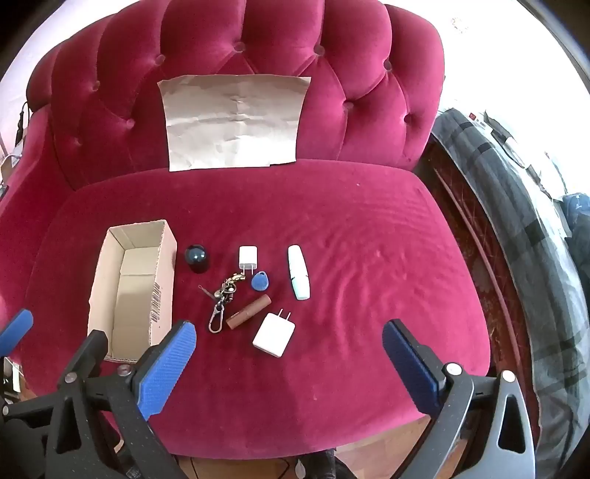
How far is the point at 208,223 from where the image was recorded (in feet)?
1.292

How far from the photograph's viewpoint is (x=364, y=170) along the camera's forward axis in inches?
20.91

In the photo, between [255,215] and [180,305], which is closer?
[180,305]

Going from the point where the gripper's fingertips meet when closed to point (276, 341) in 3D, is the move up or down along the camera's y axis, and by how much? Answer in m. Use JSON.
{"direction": "down", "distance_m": 0.076}

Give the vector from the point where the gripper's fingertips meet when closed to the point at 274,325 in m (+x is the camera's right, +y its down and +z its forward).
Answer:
(-0.024, 0.057, 0.164)

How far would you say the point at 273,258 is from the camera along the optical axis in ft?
1.224

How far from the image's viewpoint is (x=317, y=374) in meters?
0.289

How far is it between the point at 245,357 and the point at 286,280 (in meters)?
0.134

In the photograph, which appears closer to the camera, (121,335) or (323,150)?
(121,335)

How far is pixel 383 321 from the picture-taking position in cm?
34.0

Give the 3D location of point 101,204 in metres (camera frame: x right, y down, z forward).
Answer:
(-0.453, -0.123, 0.391)

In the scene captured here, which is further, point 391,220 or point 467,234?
point 467,234

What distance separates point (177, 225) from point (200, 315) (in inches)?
7.07

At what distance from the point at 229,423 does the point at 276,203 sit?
0.387 m

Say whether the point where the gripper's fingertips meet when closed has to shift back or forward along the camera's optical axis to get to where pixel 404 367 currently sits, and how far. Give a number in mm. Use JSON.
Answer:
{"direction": "back", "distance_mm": 47}

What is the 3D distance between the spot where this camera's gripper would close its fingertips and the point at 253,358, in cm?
20.1

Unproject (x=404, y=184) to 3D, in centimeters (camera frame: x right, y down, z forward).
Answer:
(30.0, -18.9, 52.8)

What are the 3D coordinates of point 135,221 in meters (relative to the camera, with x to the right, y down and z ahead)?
(-0.315, -0.069, 0.378)

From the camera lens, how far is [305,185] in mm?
469

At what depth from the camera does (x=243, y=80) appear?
0.328m

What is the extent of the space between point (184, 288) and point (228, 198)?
0.645ft

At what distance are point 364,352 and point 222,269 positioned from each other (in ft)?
0.848

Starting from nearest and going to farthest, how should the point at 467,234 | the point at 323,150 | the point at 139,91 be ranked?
the point at 139,91 < the point at 323,150 < the point at 467,234

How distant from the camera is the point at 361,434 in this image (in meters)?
0.249

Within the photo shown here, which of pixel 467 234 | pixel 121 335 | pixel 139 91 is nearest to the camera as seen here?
pixel 121 335

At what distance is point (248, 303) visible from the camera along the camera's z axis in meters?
0.331

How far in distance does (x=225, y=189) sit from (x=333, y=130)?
295 mm
